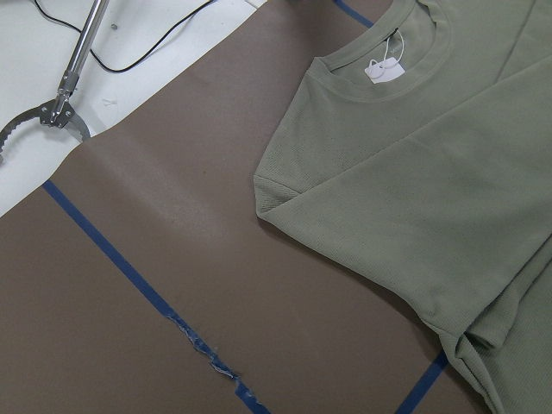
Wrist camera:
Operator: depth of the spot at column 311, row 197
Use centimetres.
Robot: About 40.3 centimetres.
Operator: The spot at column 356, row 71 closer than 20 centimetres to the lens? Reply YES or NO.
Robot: NO.
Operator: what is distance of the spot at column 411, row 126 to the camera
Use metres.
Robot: About 0.433 metres.
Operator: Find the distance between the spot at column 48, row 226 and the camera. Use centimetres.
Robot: About 39.7 centimetres.
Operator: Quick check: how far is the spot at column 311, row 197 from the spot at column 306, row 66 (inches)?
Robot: About 6.6 inches.
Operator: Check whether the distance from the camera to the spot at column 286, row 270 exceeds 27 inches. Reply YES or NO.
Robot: NO.
